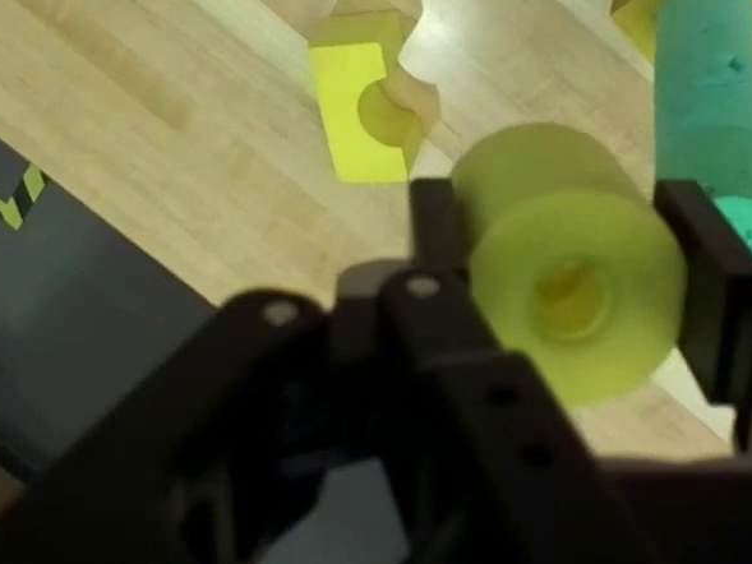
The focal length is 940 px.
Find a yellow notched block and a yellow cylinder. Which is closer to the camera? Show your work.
Yellow notched block: pixel (354, 45), depth ≈ 43.2 cm
Yellow cylinder: pixel (575, 249), depth ≈ 14.4 cm
Compare the depths: 14.4 < 43.2
Closer: yellow cylinder
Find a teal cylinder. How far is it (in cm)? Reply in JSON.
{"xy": [723, 151], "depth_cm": 25.5}
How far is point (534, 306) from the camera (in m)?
0.15
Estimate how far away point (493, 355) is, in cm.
10.3
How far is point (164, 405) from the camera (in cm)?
10.0
